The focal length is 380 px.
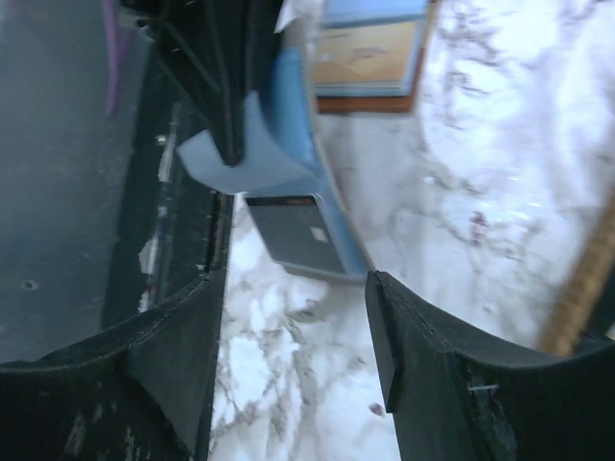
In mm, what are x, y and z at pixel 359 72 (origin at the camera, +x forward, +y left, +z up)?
(319, -44, 134)

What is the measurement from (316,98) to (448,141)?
12.3 cm

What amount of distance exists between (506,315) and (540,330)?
20 mm

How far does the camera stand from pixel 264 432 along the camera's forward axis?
0.294 m

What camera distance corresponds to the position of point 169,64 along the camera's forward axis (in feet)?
0.703

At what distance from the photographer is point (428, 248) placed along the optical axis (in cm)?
27.4

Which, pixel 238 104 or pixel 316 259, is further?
pixel 316 259

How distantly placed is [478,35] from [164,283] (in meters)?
0.351

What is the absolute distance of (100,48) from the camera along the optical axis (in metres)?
0.511

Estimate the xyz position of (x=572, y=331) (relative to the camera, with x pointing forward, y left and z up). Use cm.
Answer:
(22.5, -16.0, -6.1)

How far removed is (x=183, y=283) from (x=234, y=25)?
24.9cm

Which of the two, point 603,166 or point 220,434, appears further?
point 220,434

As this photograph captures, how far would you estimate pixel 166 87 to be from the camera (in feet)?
1.423

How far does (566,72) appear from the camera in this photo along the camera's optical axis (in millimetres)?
263

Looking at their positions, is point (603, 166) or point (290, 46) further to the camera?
point (603, 166)

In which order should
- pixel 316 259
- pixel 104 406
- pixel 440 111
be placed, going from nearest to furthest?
pixel 104 406
pixel 316 259
pixel 440 111

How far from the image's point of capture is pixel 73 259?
0.433 meters

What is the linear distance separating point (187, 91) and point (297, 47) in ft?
0.218

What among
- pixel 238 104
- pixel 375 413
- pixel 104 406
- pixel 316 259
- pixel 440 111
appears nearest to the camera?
pixel 104 406

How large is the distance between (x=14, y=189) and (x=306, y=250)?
0.497 meters

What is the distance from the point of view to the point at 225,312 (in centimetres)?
33.4

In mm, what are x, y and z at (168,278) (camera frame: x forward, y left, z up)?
(371, 136, -47)

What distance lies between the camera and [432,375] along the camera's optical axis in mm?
79
